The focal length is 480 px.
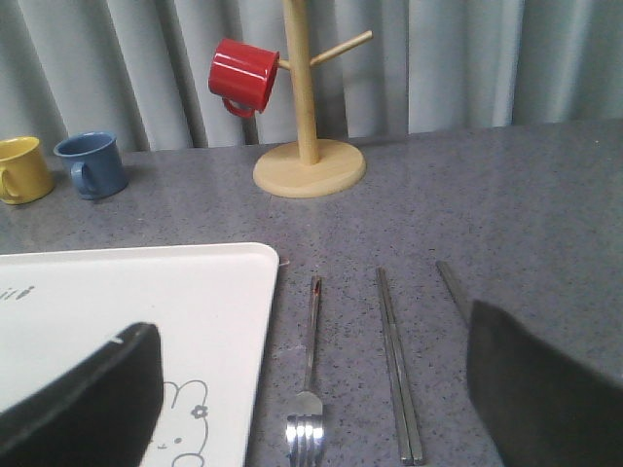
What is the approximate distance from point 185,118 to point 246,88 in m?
0.219

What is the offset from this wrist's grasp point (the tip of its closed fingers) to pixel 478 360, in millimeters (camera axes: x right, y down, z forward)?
(37, 0, -4)

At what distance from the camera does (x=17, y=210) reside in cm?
61.9

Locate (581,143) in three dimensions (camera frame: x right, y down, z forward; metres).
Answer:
(0.353, -0.102, 0.626)

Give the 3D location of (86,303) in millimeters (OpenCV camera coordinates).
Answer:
(-207, 75, 449)

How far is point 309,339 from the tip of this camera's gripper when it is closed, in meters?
0.279

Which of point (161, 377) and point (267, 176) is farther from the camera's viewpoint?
point (267, 176)

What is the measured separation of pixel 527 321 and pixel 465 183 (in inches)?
8.84

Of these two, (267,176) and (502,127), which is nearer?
(267,176)

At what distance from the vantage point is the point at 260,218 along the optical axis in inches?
21.64

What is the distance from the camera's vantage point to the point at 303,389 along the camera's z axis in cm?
35.0

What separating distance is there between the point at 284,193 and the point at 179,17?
28.2cm

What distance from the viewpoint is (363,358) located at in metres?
0.369

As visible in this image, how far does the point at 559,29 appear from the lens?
63.7 centimetres

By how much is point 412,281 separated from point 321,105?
1.202 feet

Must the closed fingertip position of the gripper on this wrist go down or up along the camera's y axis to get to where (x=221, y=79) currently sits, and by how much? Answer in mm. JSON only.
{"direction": "up", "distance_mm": 195}

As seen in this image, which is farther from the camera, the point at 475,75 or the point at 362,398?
the point at 475,75

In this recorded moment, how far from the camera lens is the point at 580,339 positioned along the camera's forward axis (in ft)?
1.192

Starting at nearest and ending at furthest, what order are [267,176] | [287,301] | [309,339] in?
1. [309,339]
2. [287,301]
3. [267,176]

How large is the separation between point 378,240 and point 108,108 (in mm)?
483

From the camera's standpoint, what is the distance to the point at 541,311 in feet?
1.281

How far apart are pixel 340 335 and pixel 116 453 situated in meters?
0.309

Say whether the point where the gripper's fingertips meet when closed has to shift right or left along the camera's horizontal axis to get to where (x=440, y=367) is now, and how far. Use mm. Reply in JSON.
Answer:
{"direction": "right", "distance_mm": 94}

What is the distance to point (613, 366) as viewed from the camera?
341 millimetres

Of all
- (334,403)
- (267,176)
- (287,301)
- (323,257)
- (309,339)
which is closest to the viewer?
(334,403)

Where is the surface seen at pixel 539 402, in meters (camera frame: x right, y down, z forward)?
(0.041, 0.032, 0.086)

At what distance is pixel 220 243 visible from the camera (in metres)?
0.514
